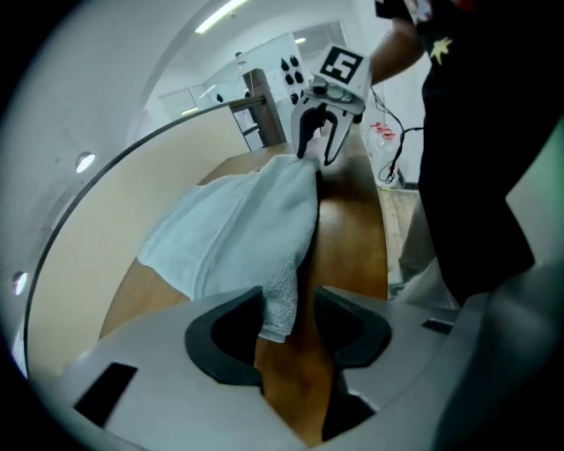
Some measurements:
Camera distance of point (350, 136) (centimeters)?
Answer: 34.1 centimeters.
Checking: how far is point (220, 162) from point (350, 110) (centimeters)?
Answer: 59.0 centimeters.
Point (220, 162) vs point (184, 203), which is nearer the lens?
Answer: Point (184, 203).
